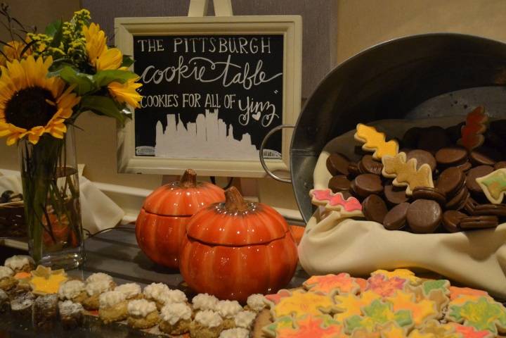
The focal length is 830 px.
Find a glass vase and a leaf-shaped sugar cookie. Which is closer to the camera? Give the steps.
Glass vase: at (52, 201), depth ≈ 140.3 cm
Leaf-shaped sugar cookie: at (407, 172), depth ≈ 124.4 cm
Compare the depths: 124.4 < 140.3
Answer: leaf-shaped sugar cookie
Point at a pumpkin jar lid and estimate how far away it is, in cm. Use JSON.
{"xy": [237, 222], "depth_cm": 125.1}
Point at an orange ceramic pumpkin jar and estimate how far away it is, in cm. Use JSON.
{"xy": [238, 250], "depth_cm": 123.4}
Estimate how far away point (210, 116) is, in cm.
157.4
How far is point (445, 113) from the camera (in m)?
1.388
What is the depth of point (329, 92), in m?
1.348
